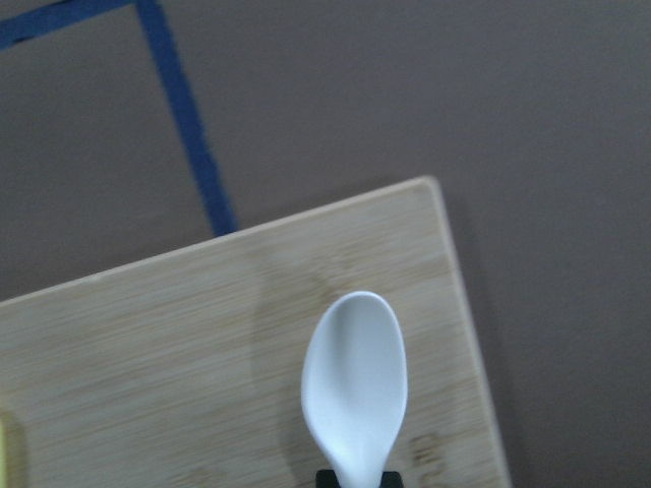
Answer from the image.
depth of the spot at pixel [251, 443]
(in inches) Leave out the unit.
6.4

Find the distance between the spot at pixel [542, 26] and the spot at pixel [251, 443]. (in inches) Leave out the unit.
7.4

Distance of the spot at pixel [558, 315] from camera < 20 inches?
yes

